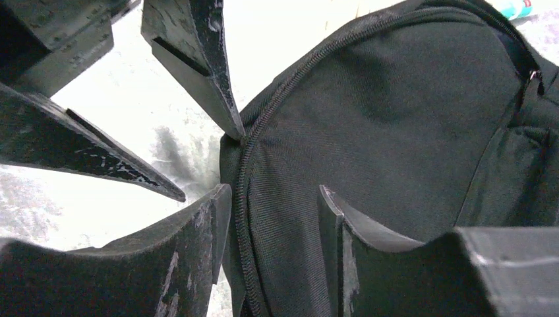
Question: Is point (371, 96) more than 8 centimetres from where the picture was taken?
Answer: Yes

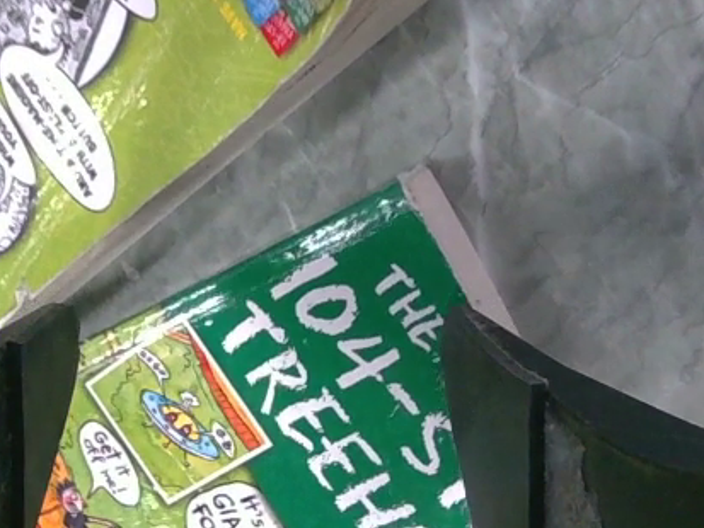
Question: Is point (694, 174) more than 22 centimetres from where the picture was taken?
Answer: No

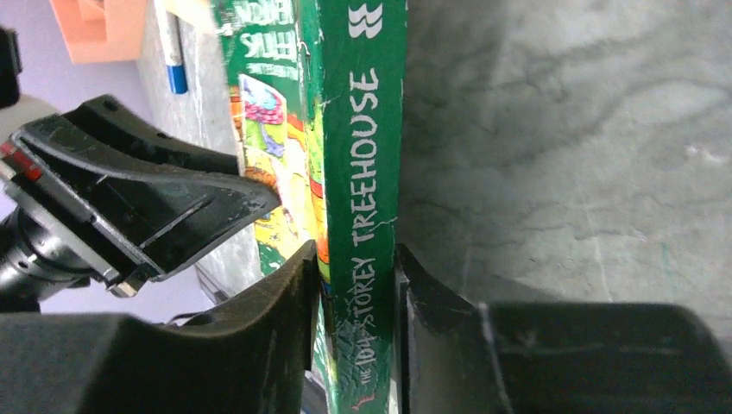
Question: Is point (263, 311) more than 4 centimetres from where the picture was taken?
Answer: Yes

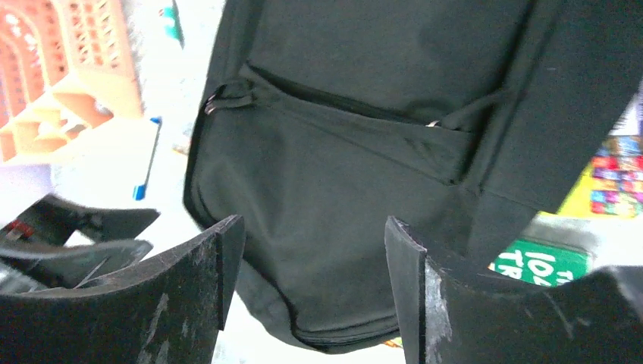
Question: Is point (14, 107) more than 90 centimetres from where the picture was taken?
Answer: No

